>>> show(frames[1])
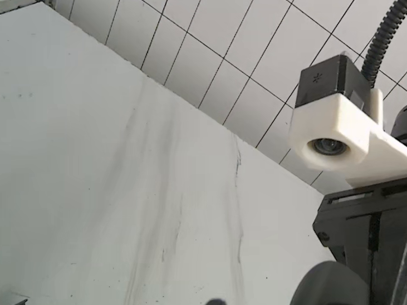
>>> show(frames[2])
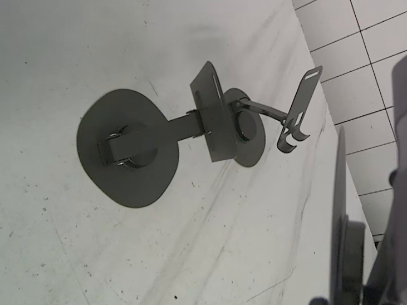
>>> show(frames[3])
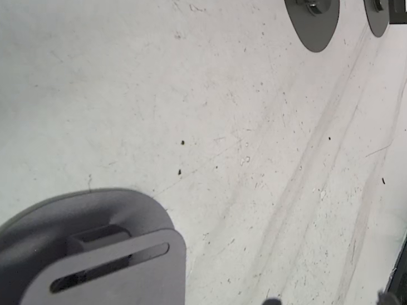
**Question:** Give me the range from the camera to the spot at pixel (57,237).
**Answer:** 0.155 meters

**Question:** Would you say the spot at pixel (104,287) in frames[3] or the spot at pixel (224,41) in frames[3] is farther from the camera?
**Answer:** the spot at pixel (224,41) in frames[3]

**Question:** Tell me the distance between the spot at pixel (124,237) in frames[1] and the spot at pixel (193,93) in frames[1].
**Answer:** 0.321 meters

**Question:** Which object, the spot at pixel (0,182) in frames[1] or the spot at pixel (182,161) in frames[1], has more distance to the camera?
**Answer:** the spot at pixel (182,161) in frames[1]

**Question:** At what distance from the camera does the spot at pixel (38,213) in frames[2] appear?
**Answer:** 0.262 meters

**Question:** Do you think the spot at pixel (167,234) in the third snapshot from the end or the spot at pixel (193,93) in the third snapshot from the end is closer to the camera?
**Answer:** the spot at pixel (167,234) in the third snapshot from the end

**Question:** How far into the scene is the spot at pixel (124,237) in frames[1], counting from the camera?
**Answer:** 0.549 meters

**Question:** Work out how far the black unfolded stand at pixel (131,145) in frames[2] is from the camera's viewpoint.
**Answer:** 0.292 meters

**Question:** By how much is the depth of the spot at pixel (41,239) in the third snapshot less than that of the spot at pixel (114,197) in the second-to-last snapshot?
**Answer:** 0.147 meters

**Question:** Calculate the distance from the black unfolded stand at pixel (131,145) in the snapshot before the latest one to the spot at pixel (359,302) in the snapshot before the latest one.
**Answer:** 0.220 meters

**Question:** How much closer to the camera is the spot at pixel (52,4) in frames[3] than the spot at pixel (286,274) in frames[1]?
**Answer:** 0.449 meters

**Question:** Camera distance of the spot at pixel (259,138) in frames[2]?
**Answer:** 0.450 meters

